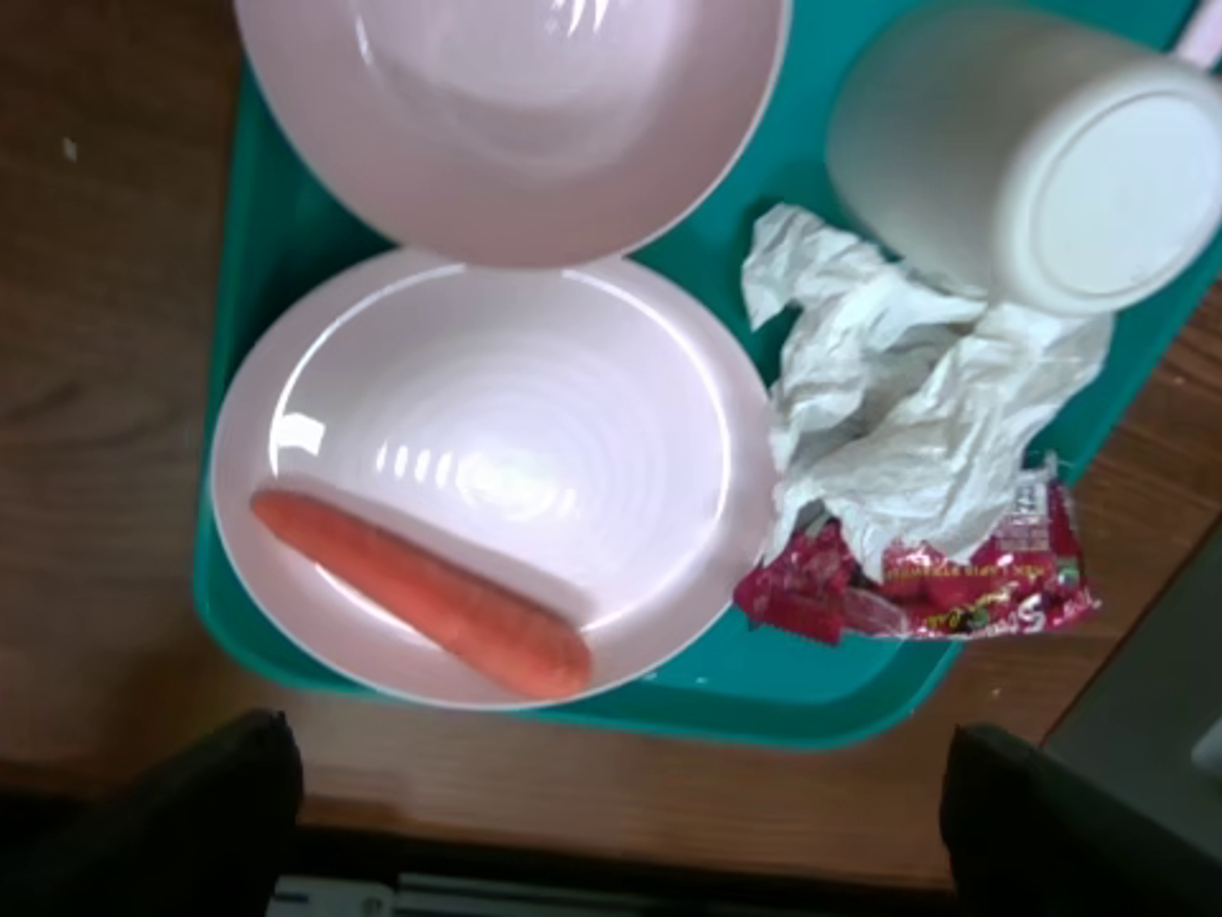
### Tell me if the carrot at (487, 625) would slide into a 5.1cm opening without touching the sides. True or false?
true

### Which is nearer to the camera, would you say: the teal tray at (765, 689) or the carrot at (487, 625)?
the carrot

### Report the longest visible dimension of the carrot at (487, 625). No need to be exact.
14cm

